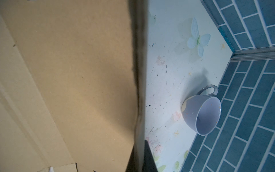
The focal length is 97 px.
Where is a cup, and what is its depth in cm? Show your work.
Location: (193, 113)
Endpoints: (186, 123), (220, 101)
Span in the image = sqrt((220 - 186)^2 + (123 - 101)^2) = 40 px
Actual span ≈ 12.4 cm
Distance from the camera = focal length * actual span / span in the image = 97 * 12.4 / 40 = 30.1 cm
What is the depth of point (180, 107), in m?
0.352
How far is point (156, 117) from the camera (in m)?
0.314
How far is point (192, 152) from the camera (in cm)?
46.9
